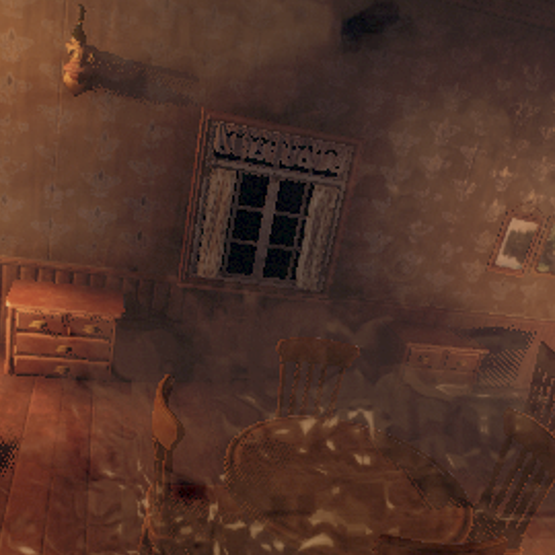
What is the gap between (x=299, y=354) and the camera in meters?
4.47

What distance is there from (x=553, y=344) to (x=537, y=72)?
306cm

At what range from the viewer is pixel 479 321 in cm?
742

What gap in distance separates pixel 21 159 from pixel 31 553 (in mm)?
3517

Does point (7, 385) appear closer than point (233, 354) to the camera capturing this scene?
Yes

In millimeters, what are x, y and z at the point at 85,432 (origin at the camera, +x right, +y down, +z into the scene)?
(-1503, 1229, 5028)

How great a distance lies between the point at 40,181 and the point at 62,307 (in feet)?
3.86

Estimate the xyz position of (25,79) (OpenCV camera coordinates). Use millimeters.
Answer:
(-2111, -1627, 5701)

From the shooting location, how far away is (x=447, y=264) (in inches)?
281

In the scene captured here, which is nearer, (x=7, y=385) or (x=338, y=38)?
(x=7, y=385)

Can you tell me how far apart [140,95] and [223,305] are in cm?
210

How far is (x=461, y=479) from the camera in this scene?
543 centimetres

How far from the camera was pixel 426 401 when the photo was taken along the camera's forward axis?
6.81 m

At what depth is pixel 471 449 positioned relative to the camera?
19.8 ft

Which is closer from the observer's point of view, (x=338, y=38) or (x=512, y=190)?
(x=338, y=38)

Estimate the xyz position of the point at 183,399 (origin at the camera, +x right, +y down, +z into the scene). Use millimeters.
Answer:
(-851, 1131, 5880)

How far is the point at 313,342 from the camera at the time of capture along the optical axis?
176 inches

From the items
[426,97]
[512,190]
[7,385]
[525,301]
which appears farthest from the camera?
[525,301]

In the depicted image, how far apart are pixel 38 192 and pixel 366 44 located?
3267mm

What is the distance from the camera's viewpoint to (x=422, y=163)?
6741 millimetres

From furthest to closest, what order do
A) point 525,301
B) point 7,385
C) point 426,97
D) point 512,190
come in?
1. point 525,301
2. point 512,190
3. point 426,97
4. point 7,385

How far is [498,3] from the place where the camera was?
639cm

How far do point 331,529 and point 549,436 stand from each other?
4.74 ft
